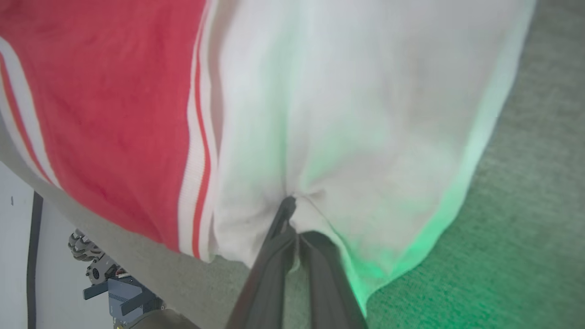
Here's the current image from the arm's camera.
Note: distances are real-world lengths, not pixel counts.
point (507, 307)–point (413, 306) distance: 27 mm.
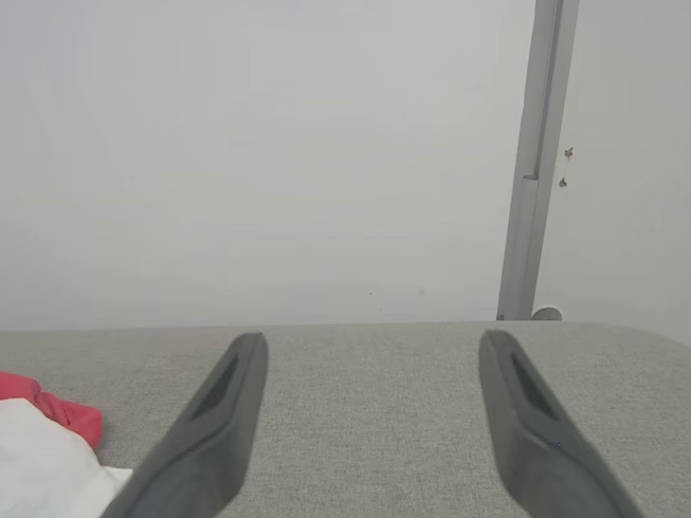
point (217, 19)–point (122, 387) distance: 364 mm.
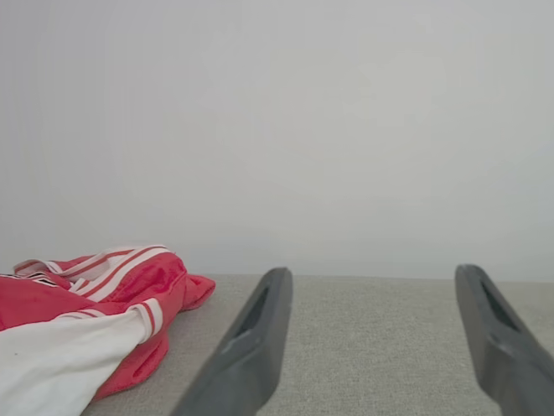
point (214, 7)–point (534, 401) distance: 565 mm.
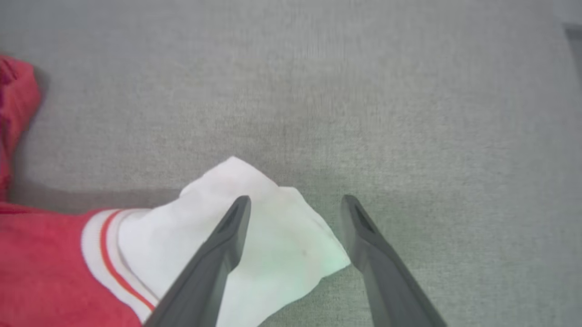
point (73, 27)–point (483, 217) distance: 380 mm.
